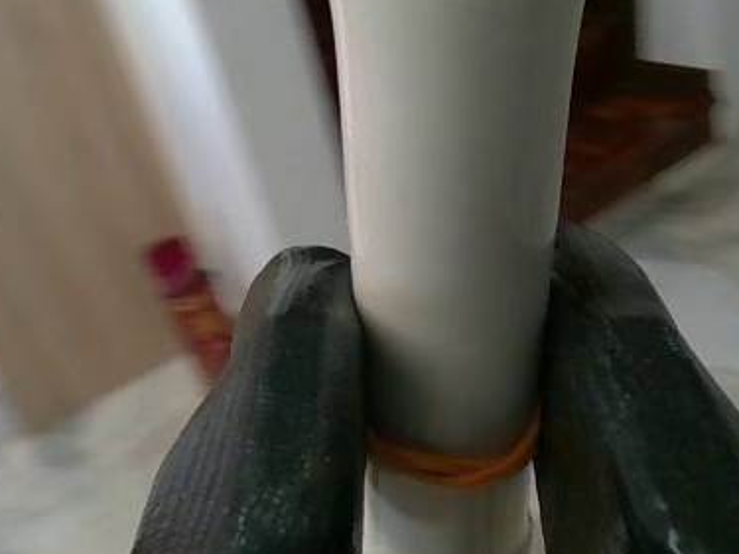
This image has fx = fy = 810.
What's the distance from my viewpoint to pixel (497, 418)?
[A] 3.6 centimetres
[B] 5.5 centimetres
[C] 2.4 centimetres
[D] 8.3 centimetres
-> [D] 8.3 centimetres
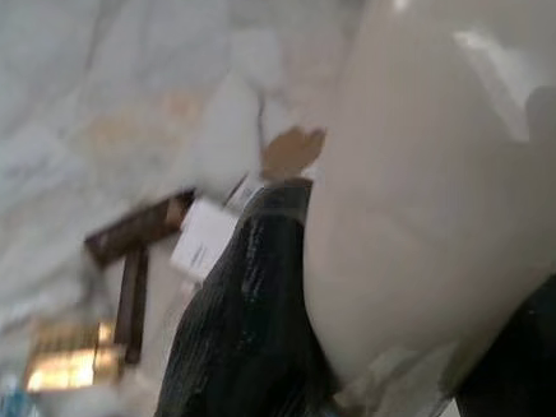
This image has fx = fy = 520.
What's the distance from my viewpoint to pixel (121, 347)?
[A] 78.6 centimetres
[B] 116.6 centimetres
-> [A] 78.6 centimetres
